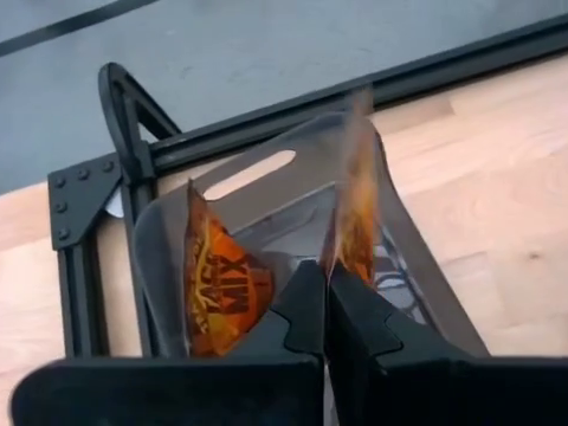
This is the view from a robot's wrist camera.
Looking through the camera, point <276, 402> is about 3 cm away.
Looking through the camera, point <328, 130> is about 27 cm away.
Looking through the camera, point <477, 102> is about 26 cm away.
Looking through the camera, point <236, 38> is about 132 cm away.
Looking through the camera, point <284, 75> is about 125 cm away.
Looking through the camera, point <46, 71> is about 143 cm away.
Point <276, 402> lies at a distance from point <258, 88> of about 130 cm.
